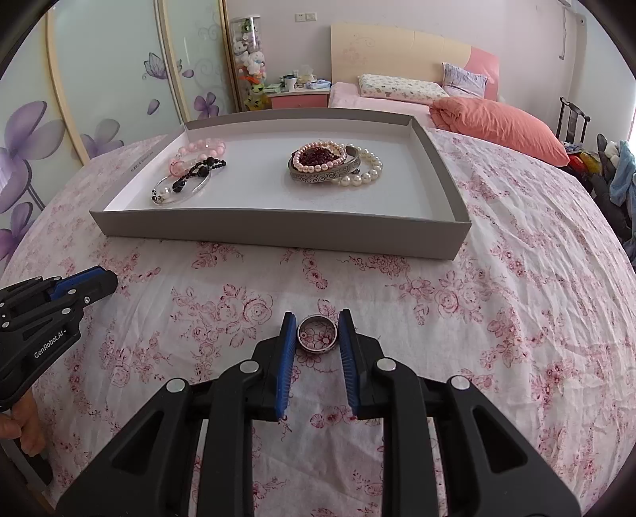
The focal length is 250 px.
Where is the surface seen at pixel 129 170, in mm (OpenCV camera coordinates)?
(-217, -102, 208)

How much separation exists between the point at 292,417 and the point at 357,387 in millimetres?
48

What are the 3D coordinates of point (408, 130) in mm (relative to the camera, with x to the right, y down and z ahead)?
(111, -156, 257)

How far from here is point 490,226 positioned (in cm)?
16.9

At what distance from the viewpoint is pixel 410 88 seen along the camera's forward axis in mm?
1292

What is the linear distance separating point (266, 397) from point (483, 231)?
0.626 feet

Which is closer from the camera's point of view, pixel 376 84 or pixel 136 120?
pixel 136 120

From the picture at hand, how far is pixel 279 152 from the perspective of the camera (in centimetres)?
24.8

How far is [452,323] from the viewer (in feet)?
0.40

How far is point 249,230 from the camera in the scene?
150mm

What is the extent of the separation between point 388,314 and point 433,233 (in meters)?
0.05

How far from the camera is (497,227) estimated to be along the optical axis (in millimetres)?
169

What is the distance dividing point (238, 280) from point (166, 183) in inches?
6.96

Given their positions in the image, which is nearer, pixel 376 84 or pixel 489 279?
pixel 489 279

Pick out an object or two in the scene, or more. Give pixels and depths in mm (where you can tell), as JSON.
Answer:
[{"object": "carved silver cuff", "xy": [324, 175], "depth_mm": 192}, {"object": "plain silver metal ring", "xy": [317, 333]}]

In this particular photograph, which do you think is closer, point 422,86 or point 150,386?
point 150,386

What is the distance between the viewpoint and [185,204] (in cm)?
20.2

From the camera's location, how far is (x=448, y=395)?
0.200ft
